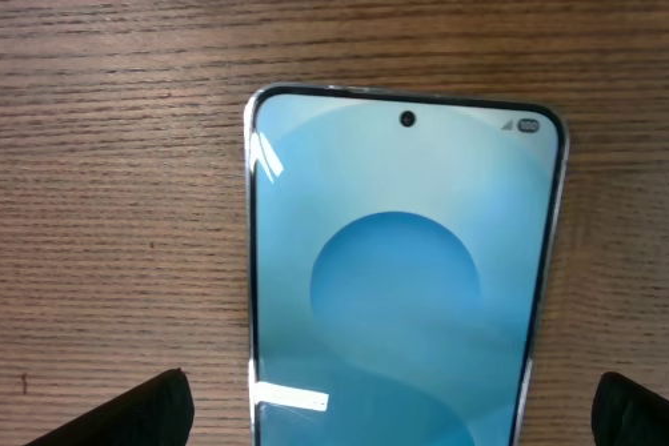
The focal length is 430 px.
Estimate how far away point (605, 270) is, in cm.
11.2
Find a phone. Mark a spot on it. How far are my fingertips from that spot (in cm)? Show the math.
Where the fingertips would meet: at (394, 393), depth ≈ 9.5 cm
Phone: at (405, 180), depth ≈ 9.7 cm
Forward = object depth − fingertip depth = 9.7 − 9.5 = 0.2 cm
Right of the fingertips ≈ 0.2 cm
Down from the fingertips ≈ -4.7 cm
Distance = √(forward² + right² + down²) = √(0.2² + 0.2² + (-4.7)²) = 4.7 cm
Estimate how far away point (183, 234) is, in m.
0.109
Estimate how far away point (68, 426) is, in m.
0.066
